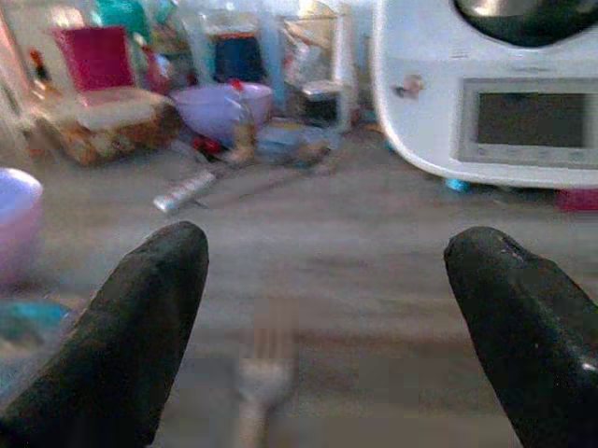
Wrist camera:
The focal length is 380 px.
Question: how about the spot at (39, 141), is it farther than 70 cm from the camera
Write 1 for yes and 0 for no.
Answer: 0

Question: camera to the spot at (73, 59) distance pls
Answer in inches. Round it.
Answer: 20 in.

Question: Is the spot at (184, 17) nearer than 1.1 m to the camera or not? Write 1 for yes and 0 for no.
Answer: 1

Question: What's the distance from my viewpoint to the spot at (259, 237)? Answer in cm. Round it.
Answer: 29 cm.

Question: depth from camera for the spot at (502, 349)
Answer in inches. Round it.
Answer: 3 in.

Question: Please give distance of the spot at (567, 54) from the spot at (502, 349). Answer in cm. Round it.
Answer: 36 cm.

